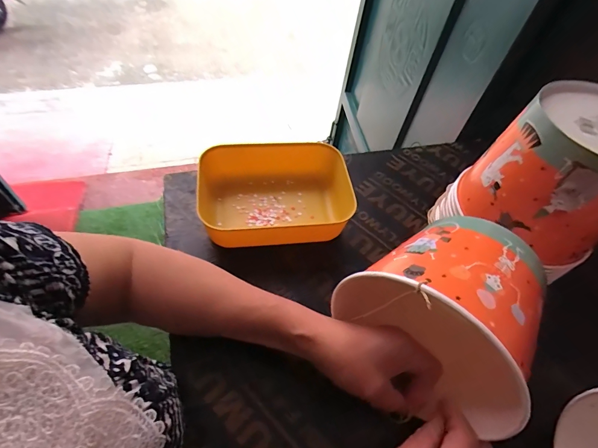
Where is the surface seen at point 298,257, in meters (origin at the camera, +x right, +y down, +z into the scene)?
(-0.002, 0.043, 0.437)

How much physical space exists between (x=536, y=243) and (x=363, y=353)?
227 millimetres

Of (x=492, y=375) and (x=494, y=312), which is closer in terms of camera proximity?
(x=494, y=312)

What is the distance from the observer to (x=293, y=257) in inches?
17.17

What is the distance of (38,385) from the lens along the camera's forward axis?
177mm

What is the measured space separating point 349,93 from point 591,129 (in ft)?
3.490

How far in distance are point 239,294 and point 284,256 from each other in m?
0.120

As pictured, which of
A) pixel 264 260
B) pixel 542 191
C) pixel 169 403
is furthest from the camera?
pixel 264 260

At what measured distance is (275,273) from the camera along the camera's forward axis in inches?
17.22

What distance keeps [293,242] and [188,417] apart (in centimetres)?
21.7

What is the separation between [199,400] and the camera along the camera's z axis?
0.325 metres

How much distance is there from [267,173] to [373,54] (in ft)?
2.666

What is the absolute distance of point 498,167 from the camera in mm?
366

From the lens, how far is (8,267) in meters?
0.209

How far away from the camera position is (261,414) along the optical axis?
326 millimetres

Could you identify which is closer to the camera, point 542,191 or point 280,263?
point 542,191

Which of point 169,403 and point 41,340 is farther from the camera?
point 169,403

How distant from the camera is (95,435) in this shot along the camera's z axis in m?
0.190

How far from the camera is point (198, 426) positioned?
313 millimetres

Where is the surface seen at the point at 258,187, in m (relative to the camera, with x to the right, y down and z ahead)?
(-0.059, -0.053, 0.491)

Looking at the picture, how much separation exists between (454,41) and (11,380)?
2.669ft

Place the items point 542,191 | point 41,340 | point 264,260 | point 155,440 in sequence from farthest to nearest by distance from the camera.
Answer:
point 264,260, point 542,191, point 155,440, point 41,340

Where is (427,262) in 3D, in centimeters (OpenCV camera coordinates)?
(10.4, 3.1, 27.6)
